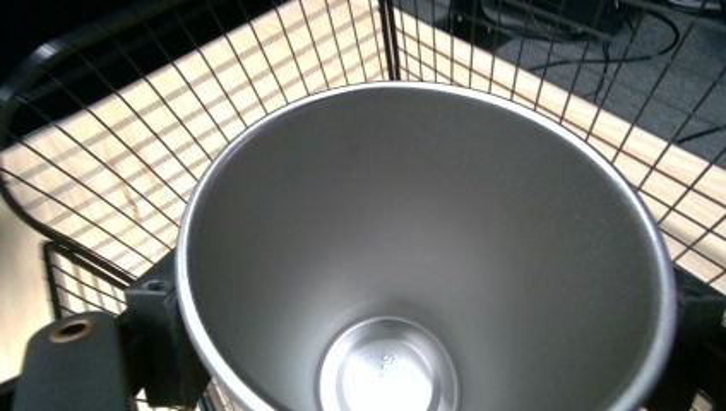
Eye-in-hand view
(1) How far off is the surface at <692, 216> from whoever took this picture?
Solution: about 9.0 inches
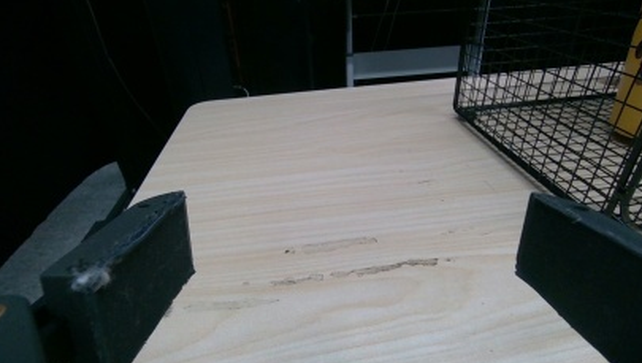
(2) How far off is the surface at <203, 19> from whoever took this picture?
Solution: about 48.7 inches
